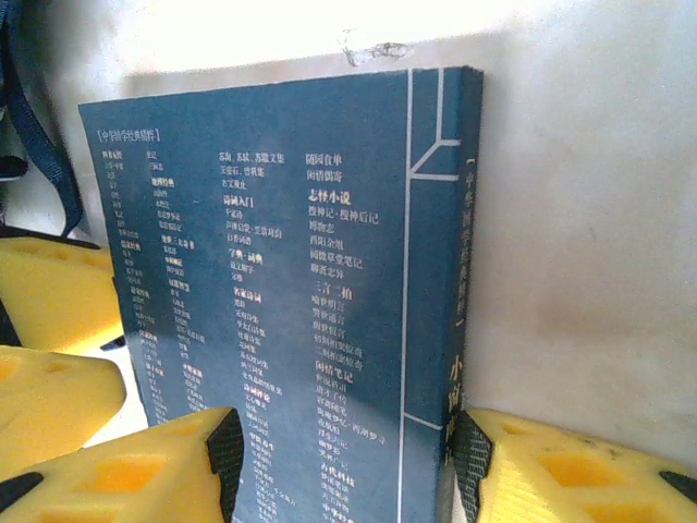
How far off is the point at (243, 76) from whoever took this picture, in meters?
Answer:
0.109m.
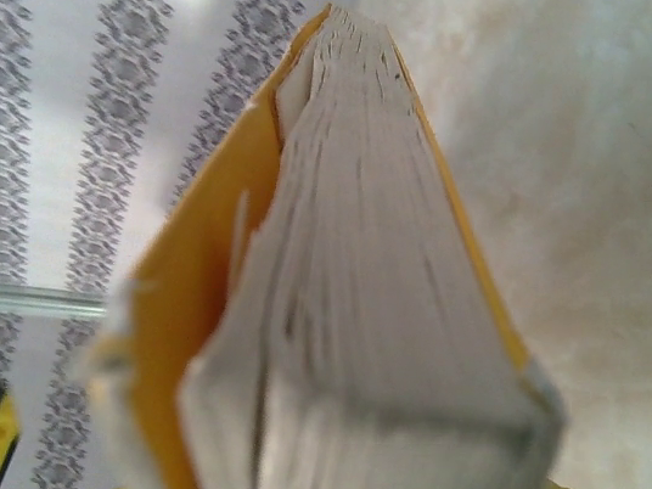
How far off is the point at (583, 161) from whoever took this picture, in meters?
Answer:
0.232m.
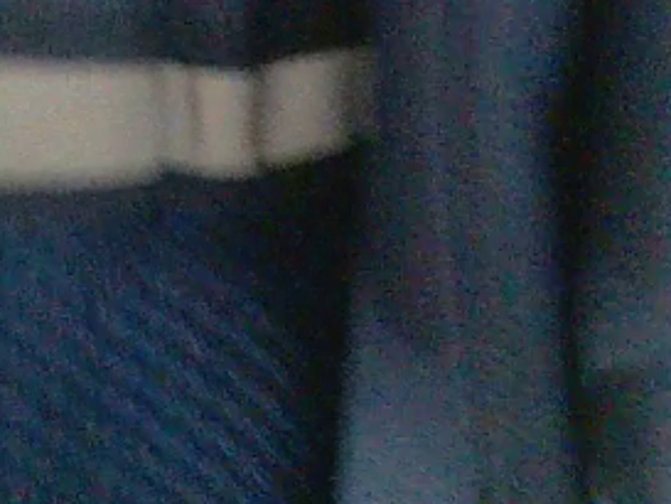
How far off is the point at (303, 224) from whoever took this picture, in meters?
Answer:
0.100m.
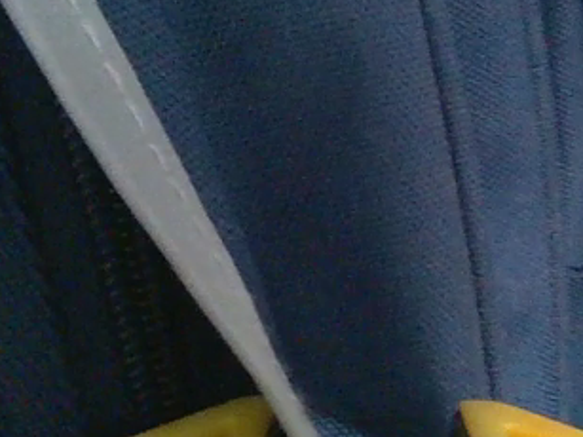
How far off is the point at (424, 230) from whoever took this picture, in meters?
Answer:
0.090m.
